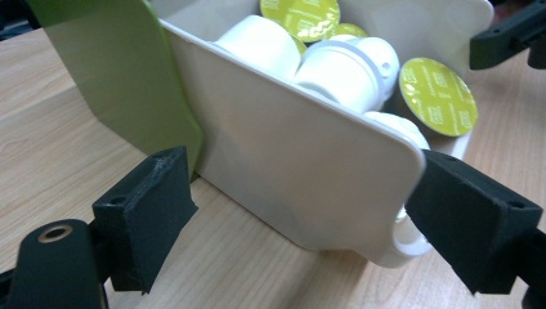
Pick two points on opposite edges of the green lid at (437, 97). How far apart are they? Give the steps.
Physical span ≈ 5.1 cm
Opposite edges: (408, 62), (467, 132)
Span in the image = √((467 − 408)² + (132 − 62)²) = 92 px
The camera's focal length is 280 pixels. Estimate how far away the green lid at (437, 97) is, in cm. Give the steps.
Depth = focal length × physical span / span in the image = 280 × 5.1 / 92 = 15.5 cm
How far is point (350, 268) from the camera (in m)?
0.164
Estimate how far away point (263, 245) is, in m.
0.172
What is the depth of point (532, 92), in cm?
28.7
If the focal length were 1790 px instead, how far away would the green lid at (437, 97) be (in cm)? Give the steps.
Depth = focal length × physical span / span in the image = 1790 × 5.1 / 92 = 99.2 cm
